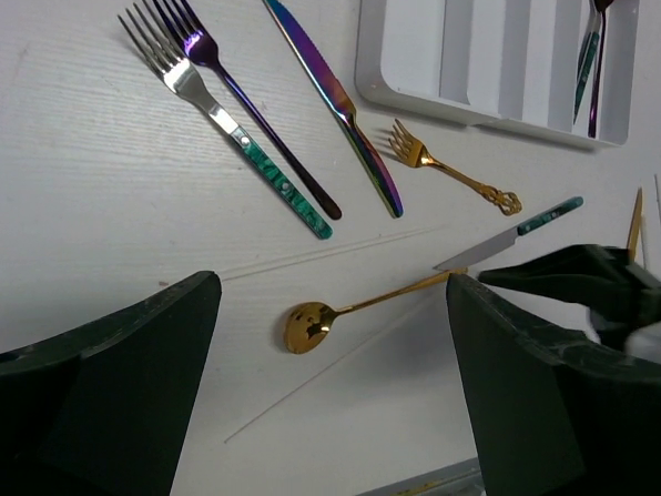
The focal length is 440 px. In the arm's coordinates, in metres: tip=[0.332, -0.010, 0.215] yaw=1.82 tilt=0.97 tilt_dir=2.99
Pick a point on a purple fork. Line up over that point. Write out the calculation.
Purple fork: at (189, 30)
Going straight down, the gripper lands at: (207, 251)
Gap right in the picture ≈ -0.015 m
Gap up in the picture ≈ 0.157 m
Picture right, in the arm's axes = (cos(yaw), sin(yaw)) = (cos(1.82), sin(1.82)) = (-0.247, 0.969)
Picture up, in the arm's axes = (-sin(yaw), cos(yaw)) = (-0.969, -0.247)
Move = gap right × picture right + gap up × picture up = -0.015 × (-0.247, 0.969) + 0.157 × (-0.969, -0.247) = (-0.148, -0.053) m
Target = tip + move = (0.332, -0.010) + (-0.148, -0.053) = (0.184, -0.063) m
Distance to move = √((-0.148)² + (-0.053)²) = 0.157 m
Lined up before the move (within 0.02 m)? 0.157 ≥ 0.02, so no
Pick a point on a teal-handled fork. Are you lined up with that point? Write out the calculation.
Teal-handled fork: at (166, 60)
Going straight down, the gripper lands at: (207, 251)
Gap right in the picture ≈ -0.029 m
Gap up in the picture ≈ 0.135 m
Picture right, in the arm's axes = (cos(yaw), sin(yaw)) = (cos(1.82), sin(1.82)) = (-0.247, 0.969)
Picture up, in the arm's axes = (-sin(yaw), cos(yaw)) = (-0.969, -0.247)
Move = gap right × picture right + gap up × picture up = -0.029 × (-0.247, 0.969) + 0.135 × (-0.969, -0.247) = (-0.124, -0.061) m
Target = tip + move = (0.332, -0.010) + (-0.124, -0.061) = (0.208, -0.071) m
Distance to move = √((-0.124)² + (-0.061)²) = 0.138 m
Lined up (within 0.02 m)? 0.138 ≥ 0.02, so no
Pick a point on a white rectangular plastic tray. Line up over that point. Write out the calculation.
White rectangular plastic tray: at (467, 43)
Going straight down, the gripper lands at: (207, 251)
Gap right in the picture ≈ 0.219 m
Gap up in the picture ≈ 0.184 m
Picture right, in the arm's axes = (cos(yaw), sin(yaw)) = (cos(1.82), sin(1.82)) = (-0.247, 0.969)
Picture up, in the arm's axes = (-sin(yaw), cos(yaw)) = (-0.969, -0.247)
Move = gap right × picture right + gap up × picture up = 0.219 × (-0.247, 0.969) + 0.184 × (-0.969, -0.247) = (-0.232, 0.167) m
Target = tip + move = (0.332, -0.010) + (-0.232, 0.167) = (0.100, 0.157) m
Distance to move = √((-0.232)² + 0.167²) = 0.286 m
Lined up before the move (within 0.02 m)? 0.286 ≥ 0.02, so no
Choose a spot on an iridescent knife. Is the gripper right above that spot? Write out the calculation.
Iridescent knife: at (336, 99)
Going straight down, the gripper lands at: (207, 251)
Gap right in the picture ≈ 0.104 m
Gap up in the picture ≈ 0.125 m
Picture right, in the arm's axes = (cos(yaw), sin(yaw)) = (cos(1.82), sin(1.82)) = (-0.247, 0.969)
Picture up, in the arm's axes = (-sin(yaw), cos(yaw)) = (-0.969, -0.247)
Move = gap right × picture right + gap up × picture up = 0.104 × (-0.247, 0.969) + 0.125 × (-0.969, -0.247) = (-0.147, 0.070) m
Target = tip + move = (0.332, -0.010) + (-0.147, 0.070) = (0.185, 0.060) m
Distance to move = √((-0.147)² + 0.070²) = 0.163 m
Lined up (within 0.02 m)? 0.163 ≥ 0.02, so no
